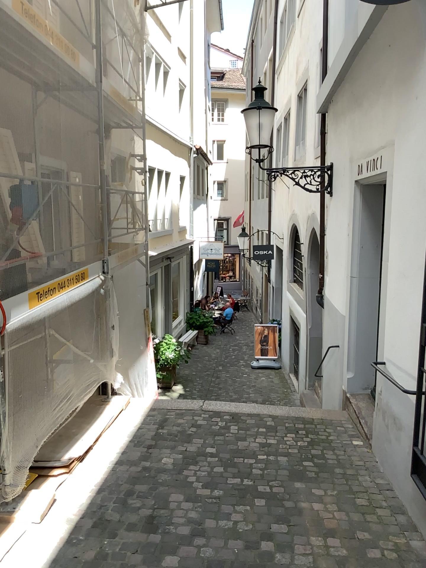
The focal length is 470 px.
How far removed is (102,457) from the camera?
12.9 feet

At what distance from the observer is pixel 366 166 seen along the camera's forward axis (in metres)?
4.34

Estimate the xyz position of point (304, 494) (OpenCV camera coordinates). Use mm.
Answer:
(633, 1493, 3328)

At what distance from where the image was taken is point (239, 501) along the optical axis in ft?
10.6

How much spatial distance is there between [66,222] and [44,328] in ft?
3.25

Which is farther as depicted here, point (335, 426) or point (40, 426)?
point (335, 426)

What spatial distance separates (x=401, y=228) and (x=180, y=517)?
247 centimetres

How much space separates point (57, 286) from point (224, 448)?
2.02m

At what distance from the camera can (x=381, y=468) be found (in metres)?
3.70

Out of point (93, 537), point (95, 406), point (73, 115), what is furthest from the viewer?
point (95, 406)

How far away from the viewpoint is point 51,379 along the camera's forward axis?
3.62 m

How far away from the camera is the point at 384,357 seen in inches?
145

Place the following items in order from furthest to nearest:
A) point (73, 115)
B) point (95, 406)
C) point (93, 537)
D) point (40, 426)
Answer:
point (95, 406), point (73, 115), point (40, 426), point (93, 537)

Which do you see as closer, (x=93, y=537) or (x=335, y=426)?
(x=93, y=537)

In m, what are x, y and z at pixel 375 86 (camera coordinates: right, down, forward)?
(1.30, -1.58, 3.82)

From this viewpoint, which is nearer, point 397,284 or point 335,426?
point 397,284

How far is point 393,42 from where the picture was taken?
3320mm

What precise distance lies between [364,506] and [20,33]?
3.88 metres

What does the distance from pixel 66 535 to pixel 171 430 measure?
1962mm

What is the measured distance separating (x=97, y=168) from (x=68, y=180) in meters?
0.85

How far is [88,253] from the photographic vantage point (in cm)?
472

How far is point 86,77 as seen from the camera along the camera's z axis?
454cm

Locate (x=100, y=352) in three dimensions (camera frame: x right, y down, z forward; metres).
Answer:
(-1.17, 0.73, 4.88)
